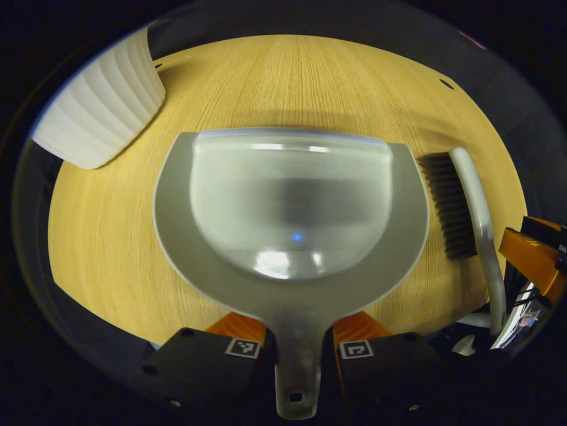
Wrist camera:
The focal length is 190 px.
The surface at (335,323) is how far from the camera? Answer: 0.085 m
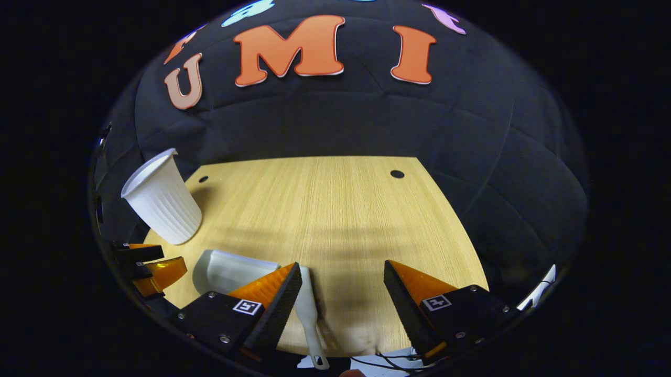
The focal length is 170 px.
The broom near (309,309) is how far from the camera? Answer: 0.202 m
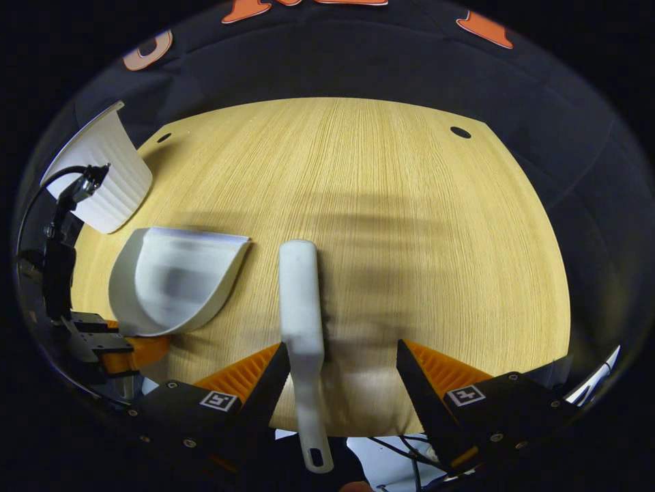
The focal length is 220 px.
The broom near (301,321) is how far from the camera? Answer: 0.165 m
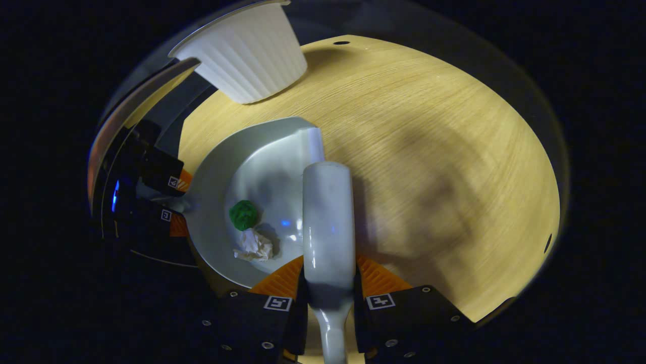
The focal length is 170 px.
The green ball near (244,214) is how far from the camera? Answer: 0.168 m
